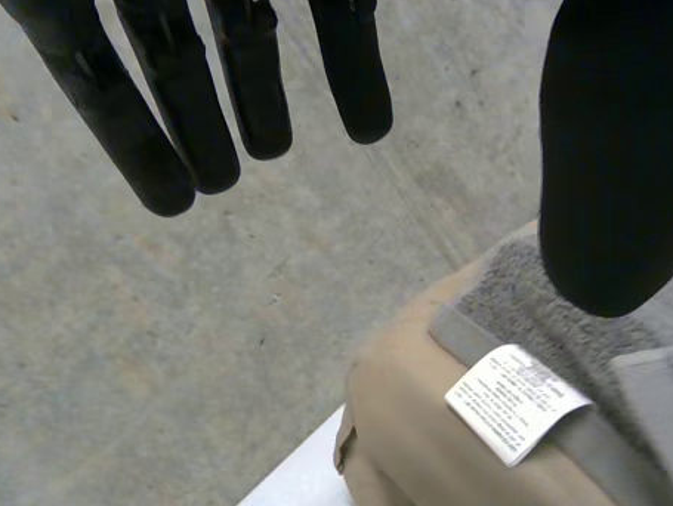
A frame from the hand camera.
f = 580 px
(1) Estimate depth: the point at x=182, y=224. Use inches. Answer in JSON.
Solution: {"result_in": 20.3}
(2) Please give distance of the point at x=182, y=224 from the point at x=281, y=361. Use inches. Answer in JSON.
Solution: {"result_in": 6.2}
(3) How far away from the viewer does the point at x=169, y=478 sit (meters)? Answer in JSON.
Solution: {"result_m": 0.518}
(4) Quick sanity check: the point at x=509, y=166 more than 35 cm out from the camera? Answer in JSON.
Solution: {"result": true}
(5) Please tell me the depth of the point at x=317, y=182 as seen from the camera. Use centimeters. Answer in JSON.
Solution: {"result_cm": 55.8}
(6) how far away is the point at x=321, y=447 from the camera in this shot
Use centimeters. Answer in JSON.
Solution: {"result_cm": 53.3}
